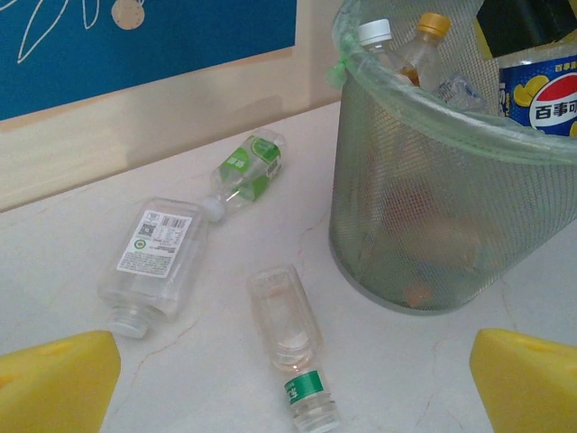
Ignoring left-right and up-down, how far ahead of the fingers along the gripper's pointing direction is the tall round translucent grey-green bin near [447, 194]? 16 centimeters.
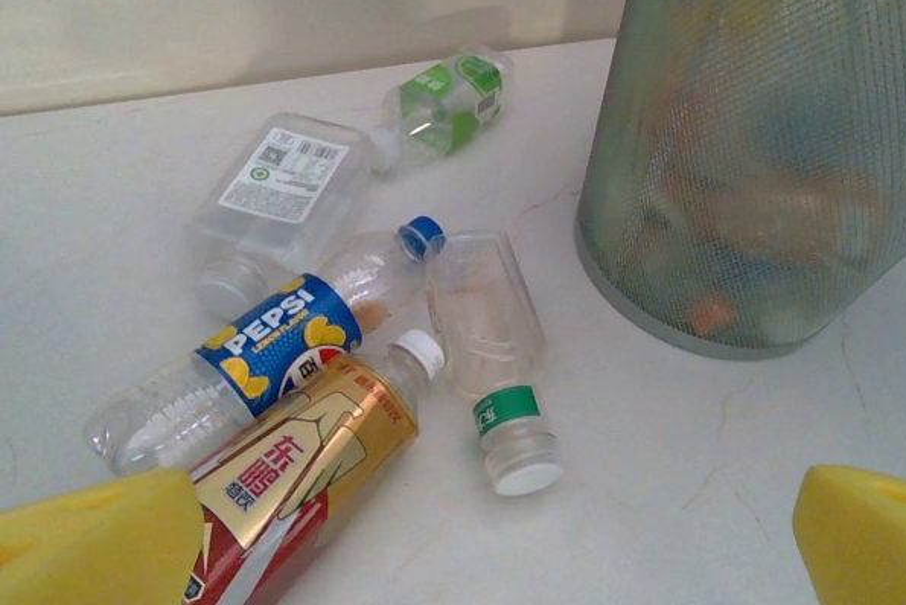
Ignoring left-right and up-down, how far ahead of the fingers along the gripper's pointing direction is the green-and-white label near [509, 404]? 20 centimeters.
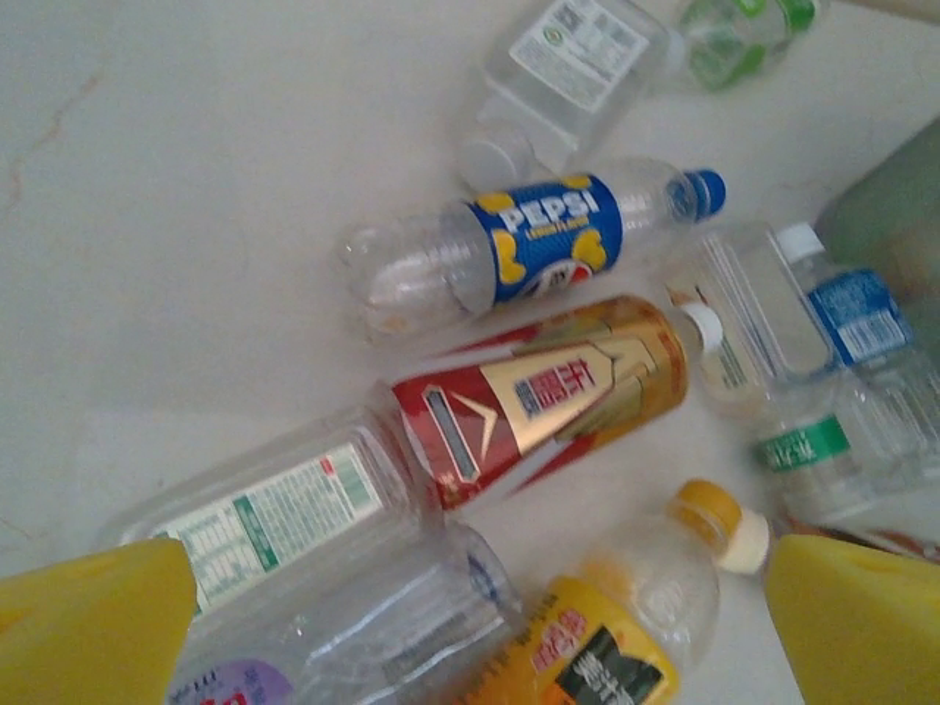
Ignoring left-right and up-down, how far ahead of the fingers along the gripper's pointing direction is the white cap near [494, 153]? 25 centimeters.
